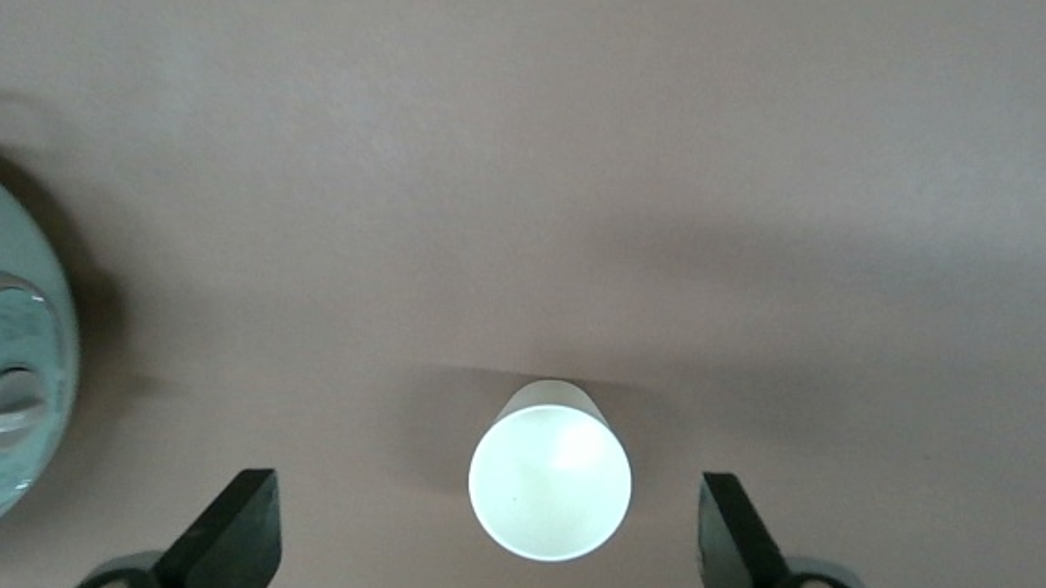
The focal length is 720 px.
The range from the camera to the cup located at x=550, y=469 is 346 mm.
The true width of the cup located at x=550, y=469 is 76 mm.
